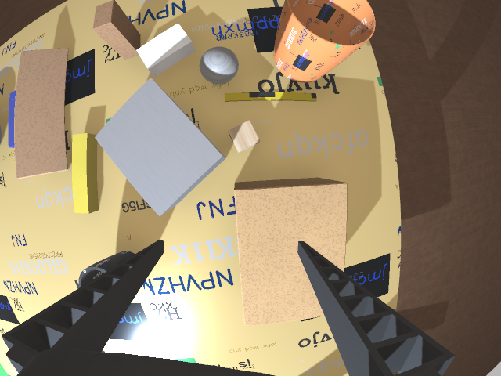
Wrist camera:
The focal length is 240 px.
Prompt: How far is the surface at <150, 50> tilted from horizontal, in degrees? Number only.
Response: 0

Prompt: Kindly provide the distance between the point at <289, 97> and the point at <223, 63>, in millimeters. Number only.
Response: 86

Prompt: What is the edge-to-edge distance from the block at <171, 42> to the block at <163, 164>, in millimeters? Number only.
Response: 34

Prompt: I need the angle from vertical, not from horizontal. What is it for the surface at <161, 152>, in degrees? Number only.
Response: 90

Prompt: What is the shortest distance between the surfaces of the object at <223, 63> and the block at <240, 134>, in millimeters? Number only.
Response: 50

